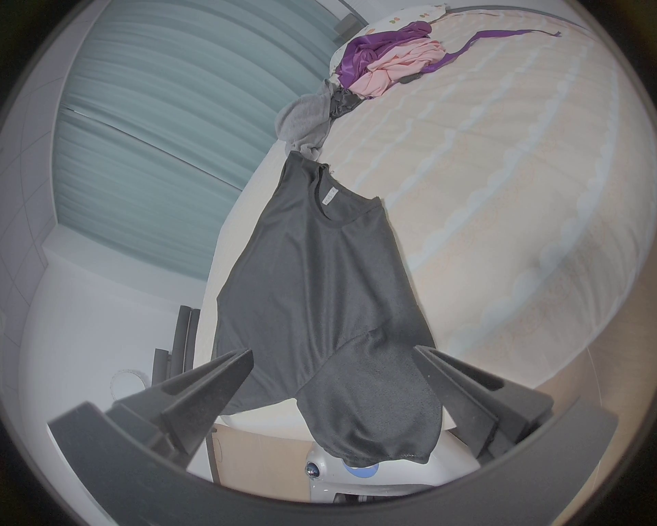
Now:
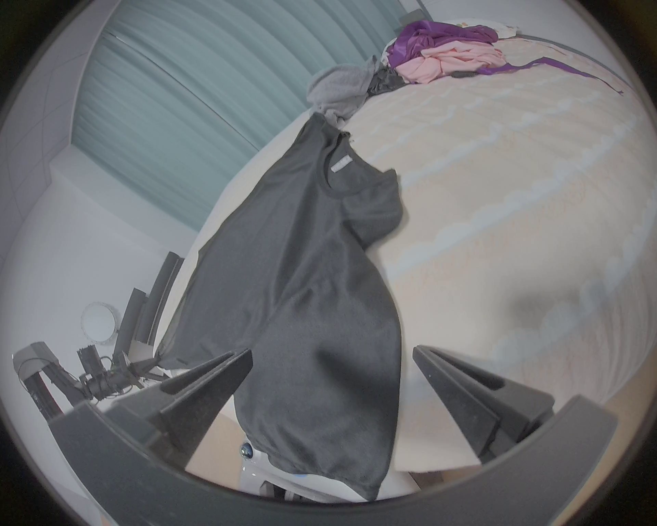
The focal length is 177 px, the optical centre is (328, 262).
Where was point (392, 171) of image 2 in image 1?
[377, 198]
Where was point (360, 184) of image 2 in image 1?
[353, 212]
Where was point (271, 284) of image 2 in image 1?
[304, 314]
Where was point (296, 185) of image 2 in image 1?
[296, 222]
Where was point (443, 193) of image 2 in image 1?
[420, 208]
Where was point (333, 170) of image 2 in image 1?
[324, 203]
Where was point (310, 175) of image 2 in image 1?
[305, 211]
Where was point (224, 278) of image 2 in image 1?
[254, 319]
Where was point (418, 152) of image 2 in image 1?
[392, 174]
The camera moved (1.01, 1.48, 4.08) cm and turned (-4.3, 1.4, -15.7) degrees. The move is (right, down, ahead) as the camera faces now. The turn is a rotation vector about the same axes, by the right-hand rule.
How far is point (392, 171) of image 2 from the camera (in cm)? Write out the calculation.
In image 1: (377, 198)
Lens distortion: too large to triangulate
Depth by eye: about 15.7 cm
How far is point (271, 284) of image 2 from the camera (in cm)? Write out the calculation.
In image 1: (304, 314)
Lens distortion: small
Without the rotation = (304, 314) rotated by (4.3, -1.4, 15.7) degrees = (289, 291)
Disparity in x = 289 - 271 = 18 px
Pixels from centre = 289 - 328 = -39 px
Depth = (focal length * move right - pixels from centre * move ahead) / disparity = (177 * 1.01 - (-39) * 4.08) / 18 = (178.77 - (-159.12)) / 18 = 337.89 / 18 = 18.8 cm
